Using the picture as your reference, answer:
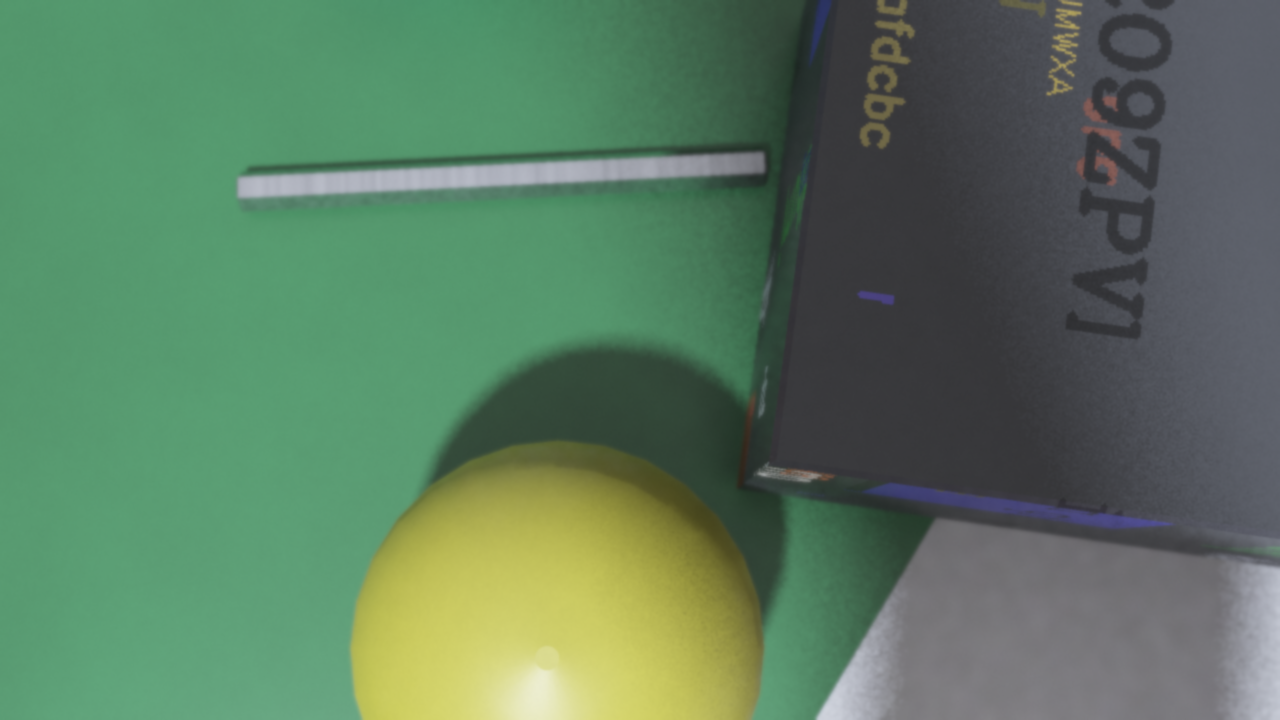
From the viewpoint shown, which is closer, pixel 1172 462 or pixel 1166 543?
pixel 1172 462

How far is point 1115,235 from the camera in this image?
0.195 m

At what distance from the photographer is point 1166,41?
198mm

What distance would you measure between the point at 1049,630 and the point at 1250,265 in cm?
8.1

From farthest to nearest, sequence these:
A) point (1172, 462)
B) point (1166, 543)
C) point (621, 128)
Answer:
point (621, 128)
point (1166, 543)
point (1172, 462)

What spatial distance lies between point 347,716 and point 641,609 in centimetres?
7.3

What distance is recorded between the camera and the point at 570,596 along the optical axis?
0.200 meters

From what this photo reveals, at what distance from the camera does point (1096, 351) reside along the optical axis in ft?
0.634

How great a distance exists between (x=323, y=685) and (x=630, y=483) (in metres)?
0.071

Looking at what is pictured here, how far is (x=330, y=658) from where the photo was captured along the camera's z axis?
254 mm

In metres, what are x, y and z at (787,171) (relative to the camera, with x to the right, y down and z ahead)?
(0.022, -0.028, 0.241)

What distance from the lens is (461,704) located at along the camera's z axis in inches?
7.88

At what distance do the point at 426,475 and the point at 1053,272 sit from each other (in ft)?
0.355

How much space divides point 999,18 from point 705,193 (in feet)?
0.244

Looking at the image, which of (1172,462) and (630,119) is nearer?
(1172,462)

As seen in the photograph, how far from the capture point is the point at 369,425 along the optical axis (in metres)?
0.259

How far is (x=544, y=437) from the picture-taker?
0.258 m

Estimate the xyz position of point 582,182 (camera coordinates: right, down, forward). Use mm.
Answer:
(-9, -28, 258)

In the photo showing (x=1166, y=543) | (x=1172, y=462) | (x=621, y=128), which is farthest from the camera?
(x=621, y=128)

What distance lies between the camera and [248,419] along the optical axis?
25.9 cm

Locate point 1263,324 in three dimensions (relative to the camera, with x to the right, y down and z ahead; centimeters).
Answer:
(7.4, -0.4, 19.4)

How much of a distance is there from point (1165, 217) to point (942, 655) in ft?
0.290
